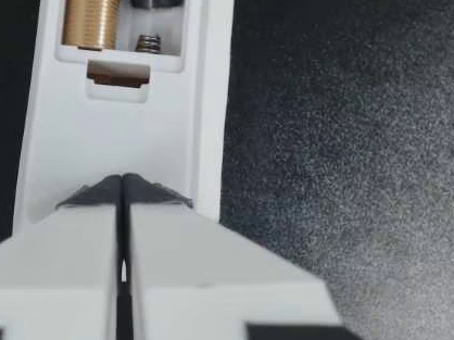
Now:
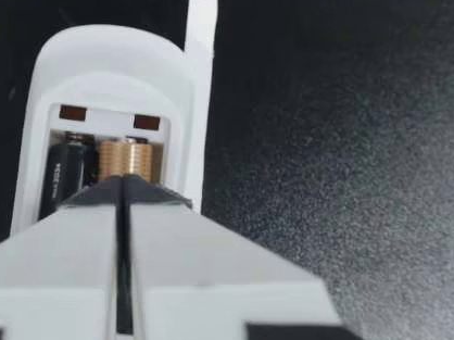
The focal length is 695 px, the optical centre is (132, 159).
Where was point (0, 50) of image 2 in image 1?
out of view
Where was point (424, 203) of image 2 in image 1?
out of view
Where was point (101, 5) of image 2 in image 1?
out of view
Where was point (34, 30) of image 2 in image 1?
out of view
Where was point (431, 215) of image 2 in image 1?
out of view
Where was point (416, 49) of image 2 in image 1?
out of view
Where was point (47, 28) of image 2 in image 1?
out of view
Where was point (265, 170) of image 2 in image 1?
out of view
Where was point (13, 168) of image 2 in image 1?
out of view
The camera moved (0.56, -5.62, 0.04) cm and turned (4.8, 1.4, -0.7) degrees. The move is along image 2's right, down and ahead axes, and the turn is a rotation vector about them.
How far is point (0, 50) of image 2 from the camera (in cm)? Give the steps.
Same point in image 1: out of view, so can't triangulate
Depth by eye ≈ 21.5 cm
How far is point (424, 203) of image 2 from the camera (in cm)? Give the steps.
Same point in image 1: out of view, so can't triangulate
Depth by eye ≈ 21.3 cm
